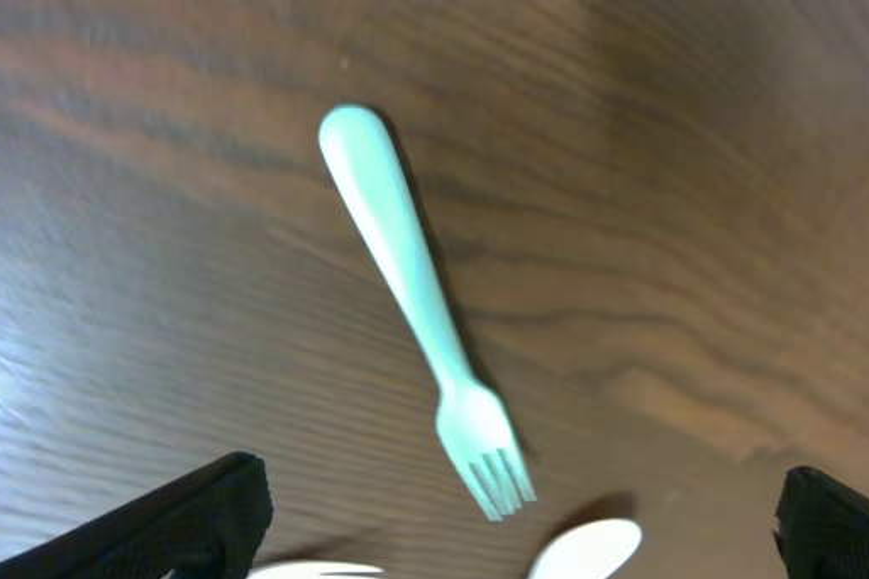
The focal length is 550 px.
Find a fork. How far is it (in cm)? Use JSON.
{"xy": [476, 434], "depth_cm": 21.4}
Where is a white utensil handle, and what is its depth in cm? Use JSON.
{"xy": [356, 141], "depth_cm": 17.9}
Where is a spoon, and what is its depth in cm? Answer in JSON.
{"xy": [588, 551], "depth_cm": 24.7}
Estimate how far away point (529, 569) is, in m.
0.242
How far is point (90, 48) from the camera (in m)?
0.154
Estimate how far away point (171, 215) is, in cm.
16.8
